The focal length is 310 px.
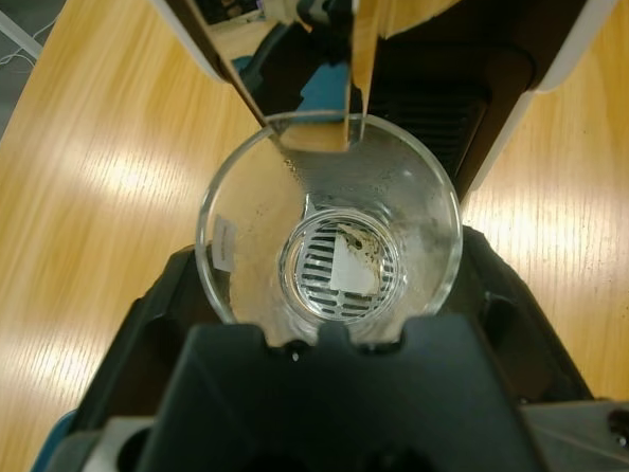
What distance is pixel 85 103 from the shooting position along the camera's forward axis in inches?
11.52

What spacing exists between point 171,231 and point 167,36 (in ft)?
0.60

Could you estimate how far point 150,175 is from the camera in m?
0.25

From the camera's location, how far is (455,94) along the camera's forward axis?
0.08 m

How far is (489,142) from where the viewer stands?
10.4 cm

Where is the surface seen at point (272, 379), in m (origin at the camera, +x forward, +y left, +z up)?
(0.048, 0.007, -0.022)

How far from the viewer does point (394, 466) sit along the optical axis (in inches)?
1.51

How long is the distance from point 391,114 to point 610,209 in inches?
6.29

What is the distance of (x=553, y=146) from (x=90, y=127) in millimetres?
350

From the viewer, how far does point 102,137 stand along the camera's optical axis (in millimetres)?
275

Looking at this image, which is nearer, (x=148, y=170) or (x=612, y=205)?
(x=612, y=205)

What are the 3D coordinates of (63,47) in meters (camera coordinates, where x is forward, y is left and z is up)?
(0.326, 0.248, 0.186)

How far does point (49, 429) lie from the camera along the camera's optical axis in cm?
21.1

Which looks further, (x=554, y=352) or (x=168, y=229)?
(x=168, y=229)

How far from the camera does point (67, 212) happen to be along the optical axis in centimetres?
26.2

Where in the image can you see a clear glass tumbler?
(328,246)

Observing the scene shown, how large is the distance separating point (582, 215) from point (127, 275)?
0.963ft

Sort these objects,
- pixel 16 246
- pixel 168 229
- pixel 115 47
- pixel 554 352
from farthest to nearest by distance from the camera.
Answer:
pixel 115 47
pixel 16 246
pixel 168 229
pixel 554 352
